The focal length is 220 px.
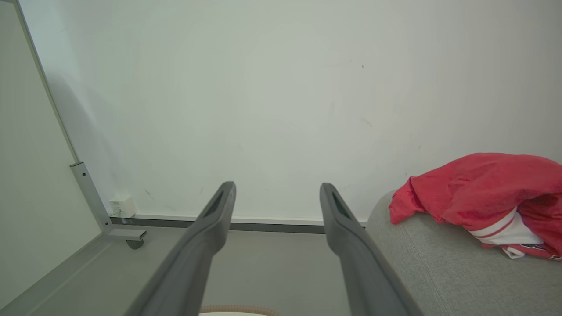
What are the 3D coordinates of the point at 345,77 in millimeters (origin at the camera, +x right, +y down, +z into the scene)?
(189, -279, 619)

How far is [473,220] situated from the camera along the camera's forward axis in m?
0.262

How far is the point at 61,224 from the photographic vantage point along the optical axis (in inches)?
28.28

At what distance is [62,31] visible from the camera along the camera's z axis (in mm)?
702

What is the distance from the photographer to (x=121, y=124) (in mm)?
823

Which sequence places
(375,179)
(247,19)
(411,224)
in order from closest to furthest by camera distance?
1. (411,224)
2. (247,19)
3. (375,179)

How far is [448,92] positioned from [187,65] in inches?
30.63

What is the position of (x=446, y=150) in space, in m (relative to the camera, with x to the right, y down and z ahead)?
(0.511, -0.075, 0.646)

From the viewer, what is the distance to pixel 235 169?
2.664 ft

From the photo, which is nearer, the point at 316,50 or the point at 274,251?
the point at 316,50

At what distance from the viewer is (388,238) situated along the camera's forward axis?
39.5 cm

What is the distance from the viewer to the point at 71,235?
74.8cm

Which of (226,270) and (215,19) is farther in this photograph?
(226,270)

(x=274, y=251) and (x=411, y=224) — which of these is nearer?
(x=411, y=224)

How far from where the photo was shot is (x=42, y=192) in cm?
66.5

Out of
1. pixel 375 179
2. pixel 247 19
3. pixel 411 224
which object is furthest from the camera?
pixel 375 179

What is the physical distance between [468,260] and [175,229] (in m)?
1.015

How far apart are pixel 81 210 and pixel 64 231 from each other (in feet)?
0.299

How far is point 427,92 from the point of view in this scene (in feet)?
1.944

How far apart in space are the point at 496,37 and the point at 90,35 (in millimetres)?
1207

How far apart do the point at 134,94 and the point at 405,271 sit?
3.083 feet

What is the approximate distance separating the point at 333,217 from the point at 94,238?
1083 millimetres

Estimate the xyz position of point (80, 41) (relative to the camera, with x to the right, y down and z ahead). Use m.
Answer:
(-0.689, -0.461, 0.707)
